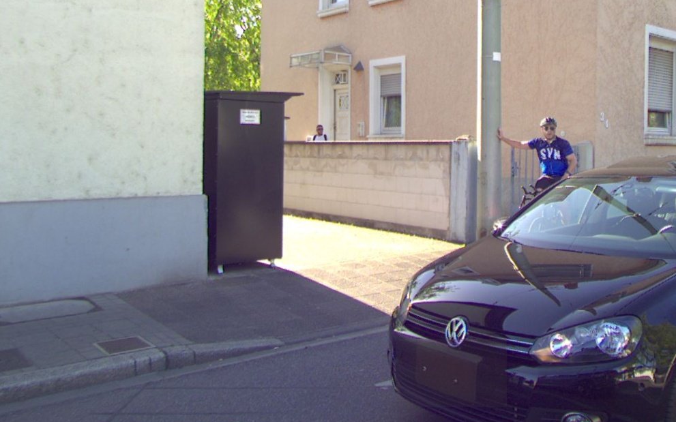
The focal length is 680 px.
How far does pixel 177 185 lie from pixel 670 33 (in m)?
10.9

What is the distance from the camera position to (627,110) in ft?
40.6

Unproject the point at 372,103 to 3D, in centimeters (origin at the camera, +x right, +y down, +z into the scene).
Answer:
(85, -258, 1675)

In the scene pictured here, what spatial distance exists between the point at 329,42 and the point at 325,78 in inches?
37.7

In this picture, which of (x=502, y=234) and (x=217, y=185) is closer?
(x=502, y=234)

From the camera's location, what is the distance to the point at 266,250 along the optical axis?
785 centimetres

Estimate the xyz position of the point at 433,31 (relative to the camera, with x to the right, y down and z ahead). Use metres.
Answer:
(2.14, -3.89, 14.86)

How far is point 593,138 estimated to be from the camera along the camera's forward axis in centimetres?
1181

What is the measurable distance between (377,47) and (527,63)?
4596 millimetres

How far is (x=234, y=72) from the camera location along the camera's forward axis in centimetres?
2800

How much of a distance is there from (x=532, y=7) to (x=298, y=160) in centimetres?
541

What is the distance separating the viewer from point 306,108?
19.0 meters

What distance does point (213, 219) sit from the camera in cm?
753

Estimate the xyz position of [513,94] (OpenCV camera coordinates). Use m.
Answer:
(3.51, -2.23, 13.21)

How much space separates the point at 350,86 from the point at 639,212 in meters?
12.7

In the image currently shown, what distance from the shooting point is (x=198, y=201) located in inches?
285

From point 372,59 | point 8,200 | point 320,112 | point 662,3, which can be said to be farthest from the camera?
point 320,112

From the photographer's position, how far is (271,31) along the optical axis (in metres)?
20.3

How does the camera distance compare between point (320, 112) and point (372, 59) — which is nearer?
point (372, 59)

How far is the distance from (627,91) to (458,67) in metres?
3.59

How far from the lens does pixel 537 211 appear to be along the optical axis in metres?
4.73

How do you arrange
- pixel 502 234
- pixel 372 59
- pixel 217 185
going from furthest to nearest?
pixel 372 59 > pixel 217 185 > pixel 502 234

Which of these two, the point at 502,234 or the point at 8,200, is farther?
the point at 8,200
